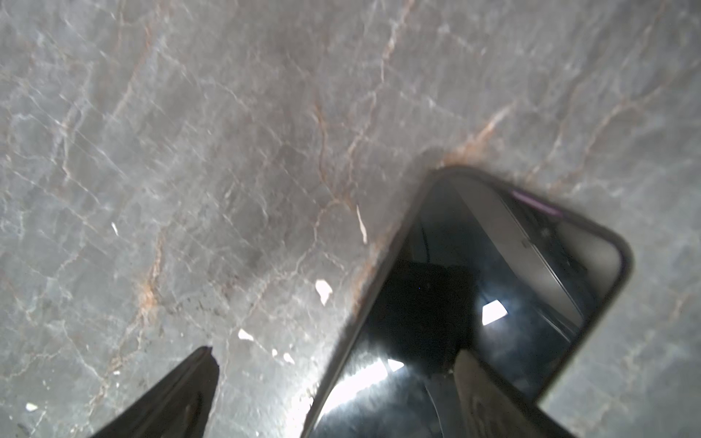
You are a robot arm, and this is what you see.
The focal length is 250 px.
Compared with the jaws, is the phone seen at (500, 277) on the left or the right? Right
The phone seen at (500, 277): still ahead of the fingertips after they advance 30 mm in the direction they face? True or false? False
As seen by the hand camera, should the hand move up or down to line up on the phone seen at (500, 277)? Up
